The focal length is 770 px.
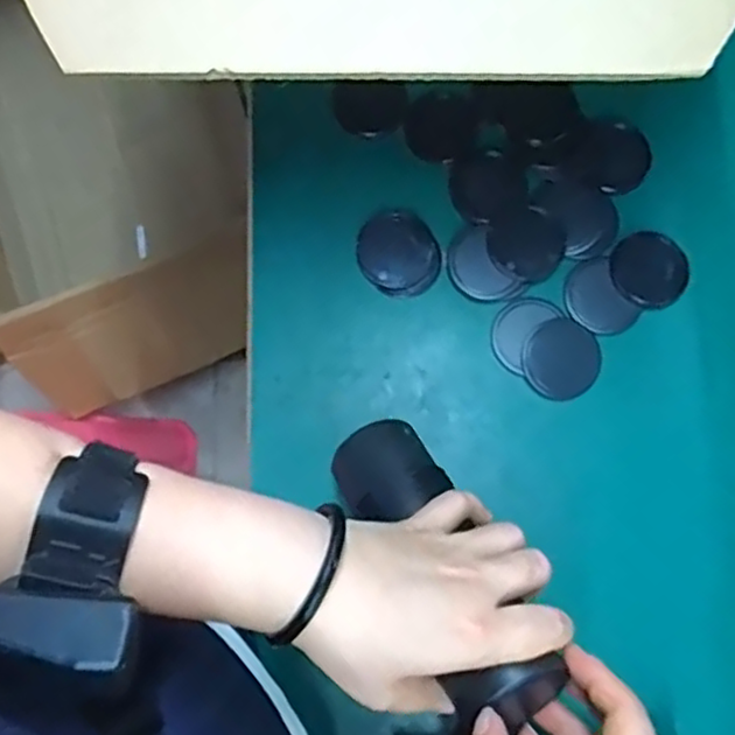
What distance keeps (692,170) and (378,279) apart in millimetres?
224

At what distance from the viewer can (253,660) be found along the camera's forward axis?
425mm

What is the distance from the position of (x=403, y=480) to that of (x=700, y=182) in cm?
29.5

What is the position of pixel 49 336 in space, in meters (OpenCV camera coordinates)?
(-0.377, -0.037, 0.917)

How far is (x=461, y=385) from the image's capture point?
50.7 centimetres

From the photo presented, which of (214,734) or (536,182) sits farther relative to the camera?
(536,182)

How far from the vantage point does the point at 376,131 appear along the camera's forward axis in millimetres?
537

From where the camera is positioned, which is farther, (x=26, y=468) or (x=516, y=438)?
(x=516, y=438)

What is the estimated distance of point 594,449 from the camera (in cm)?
50.5

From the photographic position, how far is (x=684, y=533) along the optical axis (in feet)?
1.623

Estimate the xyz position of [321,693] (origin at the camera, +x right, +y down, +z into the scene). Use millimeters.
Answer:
(-28, 201, 478)

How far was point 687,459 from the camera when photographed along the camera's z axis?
50.2cm

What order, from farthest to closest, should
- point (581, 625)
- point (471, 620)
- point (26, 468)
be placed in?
1. point (581, 625)
2. point (471, 620)
3. point (26, 468)

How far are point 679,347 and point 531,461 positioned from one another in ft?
0.408

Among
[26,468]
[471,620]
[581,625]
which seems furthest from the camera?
[581,625]

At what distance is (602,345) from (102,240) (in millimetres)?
879

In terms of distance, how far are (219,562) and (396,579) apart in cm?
7.4

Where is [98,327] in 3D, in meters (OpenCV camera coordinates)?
(-0.323, -0.048, 0.929)

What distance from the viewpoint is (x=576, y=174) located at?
0.526 meters

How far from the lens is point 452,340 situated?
51.0cm

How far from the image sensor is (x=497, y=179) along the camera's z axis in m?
0.525

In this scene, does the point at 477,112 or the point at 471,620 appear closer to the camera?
the point at 471,620

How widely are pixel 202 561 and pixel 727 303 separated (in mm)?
390
